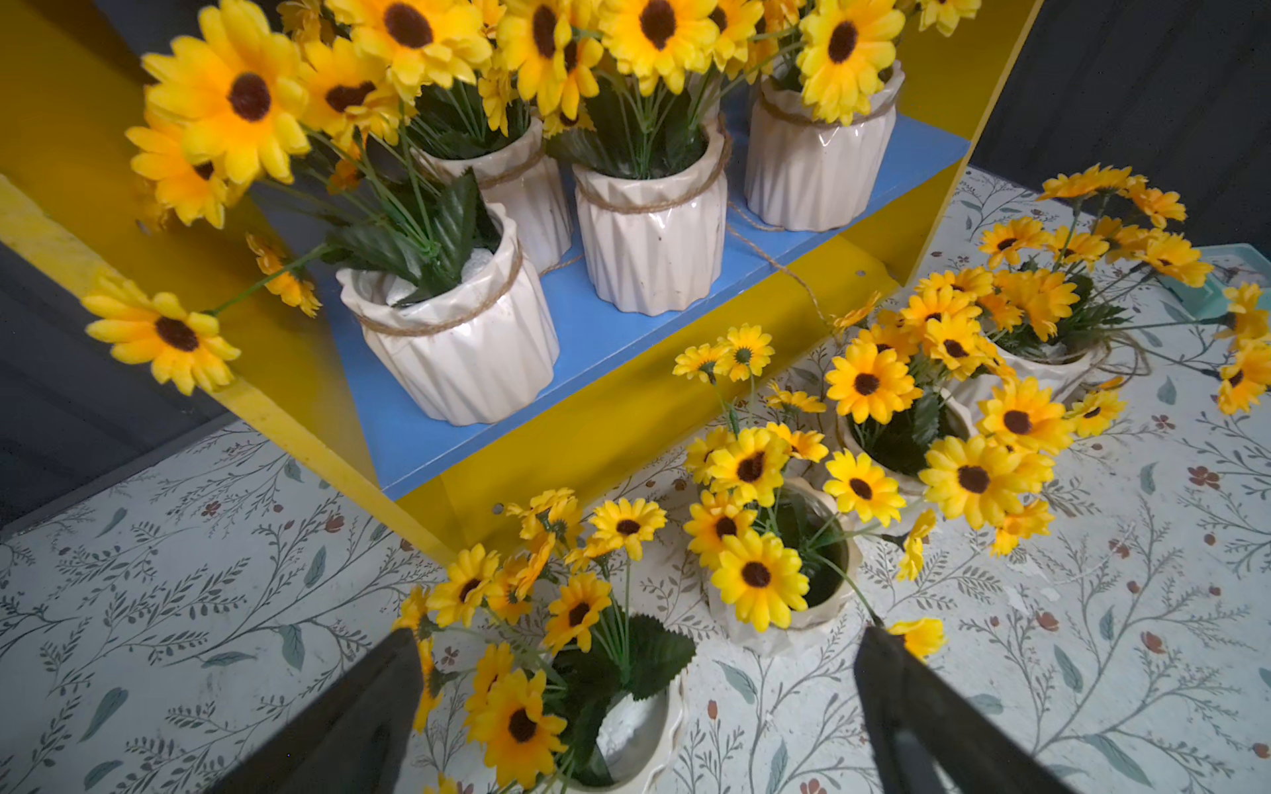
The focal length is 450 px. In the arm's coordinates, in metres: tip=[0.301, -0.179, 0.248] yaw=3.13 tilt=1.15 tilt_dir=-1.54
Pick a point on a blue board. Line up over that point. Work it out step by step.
Blue board: at (417, 444)
Going straight down, the gripper lands at: (666, 722)
Offset right in the picture ≈ -0.128 m
Offset up in the picture ≈ 0.114 m
Picture right, in the arm's axes = (cos(yaw), sin(yaw)) = (cos(3.13), sin(3.13)) = (-1.000, 0.012)
Picture up, in the arm's axes = (-sin(yaw), cos(yaw)) = (-0.012, -1.000)
Move = offset right × picture right + offset up × picture up = -0.128 × (-1.000, 0.012) + 0.114 × (-0.012, -1.000) = (0.127, -0.116) m
Target = tip + move = (0.301, -0.179) + (0.127, -0.116) = (0.428, -0.295) m
Length of the move = √(0.127² + (-0.116)²) = 0.172 m
Already lined up (within 0.02 m)? 0.172 ≥ 0.02, so no
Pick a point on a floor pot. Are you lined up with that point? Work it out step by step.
Floor pot: at (470, 349)
Going straight down, the gripper lands at: (666, 722)
Offset right in the picture ≈ -0.079 m
Offset up in the picture ≈ 0.124 m
Picture right, in the arm's axes = (cos(yaw), sin(yaw)) = (cos(3.13), sin(3.13)) = (-1.000, 0.012)
Picture up, in the arm's axes = (-sin(yaw), cos(yaw)) = (-0.012, -1.000)
Move = offset right × picture right + offset up × picture up = -0.079 × (-1.000, 0.012) + 0.124 × (-0.012, -1.000) = (0.078, -0.125) m
Target = tip + move = (0.301, -0.179) + (0.078, -0.125) = (0.379, -0.304) m
Length of the move = √(0.078² + (-0.125)²) = 0.147 m
Lined up (within 0.02 m)? 0.147 ≥ 0.02, so no
